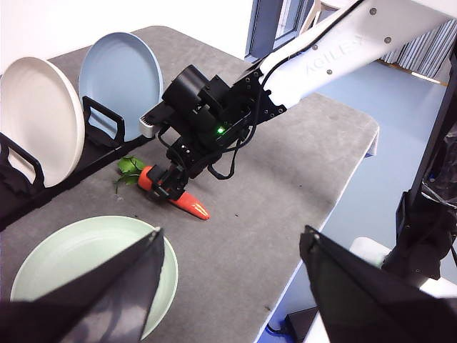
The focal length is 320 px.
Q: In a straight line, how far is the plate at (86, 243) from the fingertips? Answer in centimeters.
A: 40 centimeters, roughly.
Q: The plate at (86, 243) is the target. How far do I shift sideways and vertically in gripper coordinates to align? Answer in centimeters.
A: Shift 21 centimeters to the left and 19 centimeters down.
